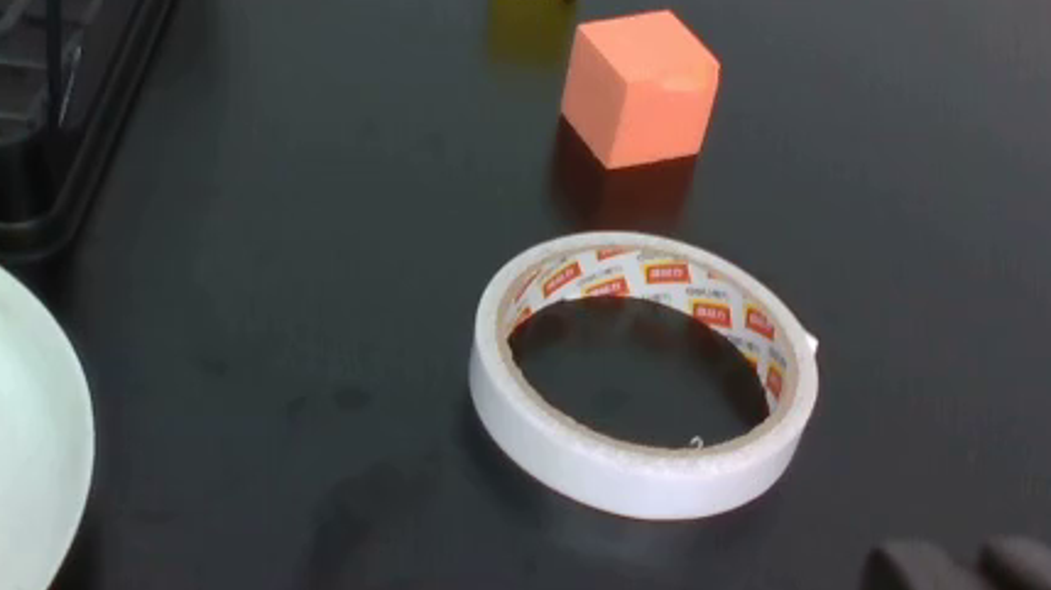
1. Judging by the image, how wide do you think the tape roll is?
9.3 centimetres
